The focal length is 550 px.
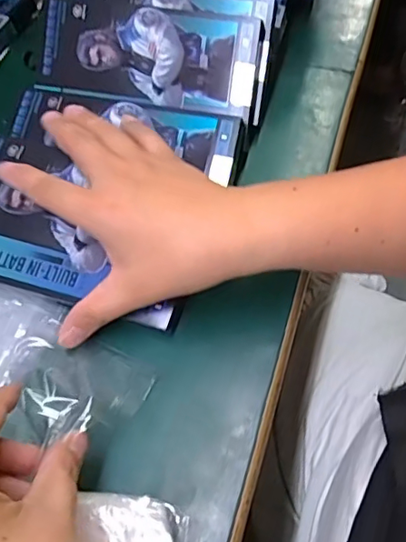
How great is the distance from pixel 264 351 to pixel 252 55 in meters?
0.212

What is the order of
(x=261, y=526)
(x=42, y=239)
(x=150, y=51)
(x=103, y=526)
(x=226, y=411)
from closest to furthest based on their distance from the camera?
(x=103, y=526)
(x=226, y=411)
(x=42, y=239)
(x=150, y=51)
(x=261, y=526)

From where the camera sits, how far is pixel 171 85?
1.317 ft

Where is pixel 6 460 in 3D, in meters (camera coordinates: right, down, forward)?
(-0.091, 0.089, 0.276)

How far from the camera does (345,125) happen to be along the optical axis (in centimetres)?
43.1

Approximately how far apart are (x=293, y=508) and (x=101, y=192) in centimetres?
34.4

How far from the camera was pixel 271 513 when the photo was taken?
535 millimetres

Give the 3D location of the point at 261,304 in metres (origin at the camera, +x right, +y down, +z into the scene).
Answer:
(0.038, 0.021, 0.350)

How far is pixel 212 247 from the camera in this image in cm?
29.1

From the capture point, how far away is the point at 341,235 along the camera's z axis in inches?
11.61

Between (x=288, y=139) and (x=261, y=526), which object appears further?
(x=261, y=526)

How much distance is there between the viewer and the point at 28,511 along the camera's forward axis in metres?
0.234

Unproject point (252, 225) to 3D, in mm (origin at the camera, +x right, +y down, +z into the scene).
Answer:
(27, -25, 290)

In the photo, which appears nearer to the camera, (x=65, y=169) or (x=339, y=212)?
(x=339, y=212)

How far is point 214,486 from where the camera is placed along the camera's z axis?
30.3 cm

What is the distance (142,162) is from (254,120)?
12.6cm

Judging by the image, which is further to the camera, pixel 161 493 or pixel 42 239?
pixel 42 239

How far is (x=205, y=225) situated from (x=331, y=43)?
0.278 m

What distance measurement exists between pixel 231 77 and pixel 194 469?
265mm

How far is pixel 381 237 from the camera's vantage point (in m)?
0.299

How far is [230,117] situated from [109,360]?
0.603ft

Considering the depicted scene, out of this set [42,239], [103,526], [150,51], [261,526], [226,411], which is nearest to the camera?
[103,526]

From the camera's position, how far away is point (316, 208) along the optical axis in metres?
0.295
